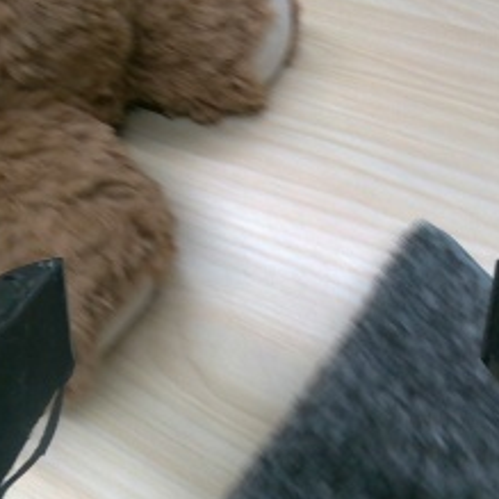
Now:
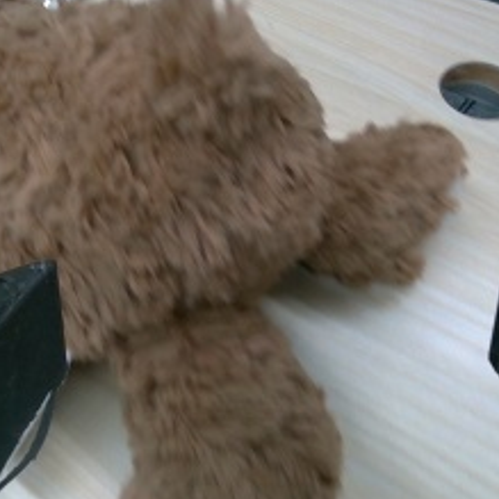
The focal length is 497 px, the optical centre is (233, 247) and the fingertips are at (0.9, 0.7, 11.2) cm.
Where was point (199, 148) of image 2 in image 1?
out of view
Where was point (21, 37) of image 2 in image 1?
out of view
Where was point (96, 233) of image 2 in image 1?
out of view
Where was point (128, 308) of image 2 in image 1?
out of view
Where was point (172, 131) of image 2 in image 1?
out of view
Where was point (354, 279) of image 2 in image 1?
[199, 107]
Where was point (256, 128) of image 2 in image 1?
out of view
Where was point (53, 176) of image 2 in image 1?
out of view
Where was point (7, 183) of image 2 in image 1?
out of view
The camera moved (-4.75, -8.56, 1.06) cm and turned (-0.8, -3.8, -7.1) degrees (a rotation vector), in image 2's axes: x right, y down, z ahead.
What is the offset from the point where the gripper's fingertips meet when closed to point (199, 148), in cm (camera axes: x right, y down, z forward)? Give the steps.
Match in image 1: out of view, so can't triangulate
Depth by eye ≈ 14.7 cm
Right of the camera = (x - centre x) · depth / focal length = (199 - 233) · 14.7 / 497 = -1.0 cm
Down from the camera = (y - centre y) · depth / focal length = (148 - 247) · 14.7 / 497 = -2.9 cm
Offset = (right, down, depth) - fingertips = (-1.0, -2.9, 14.7) - (0.9, 0.7, 11.2) = (-1.9, -3.6, 3.5) cm
Would the fingertips close on that exact spot? no
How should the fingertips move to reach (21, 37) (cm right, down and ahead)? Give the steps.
Match in image 1: out of view, so can't triangulate
Depth by eye ≈ 16.9 cm
Right of the camera = (x - centre x) · depth / focal length = (21 - 233) · 16.9 / 497 = -7.2 cm
Down from the camera = (y - centre y) · depth / focal length = (37 - 247) · 16.9 / 497 = -7.1 cm
Offset = (right, down, depth) - fingertips = (-7.2, -7.1, 16.9) - (0.9, 0.7, 11.2) = (-8.1, -7.8, 5.7) cm
Would the fingertips close on that exact spot? no
